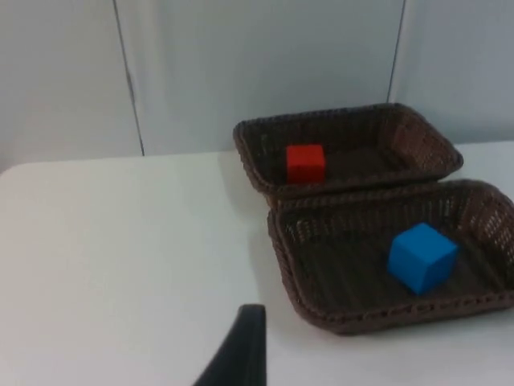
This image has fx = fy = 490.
**Does a band rising from the image's bottom edge touch the red cube near [306, 158] before it touches the blue cube near [422, 255]?
[1] yes [2] no**
2

**To tow the blue cube near [422, 255] closer to the centre of the photo, which side of it should the rope be tied to, right or left?
[1] right [2] left**
2

**Suppose the blue cube near [422, 255] and a cup placed at the exact middle of the image trade positions. Which way does the cup travel, left or right?
[1] left [2] right**
2

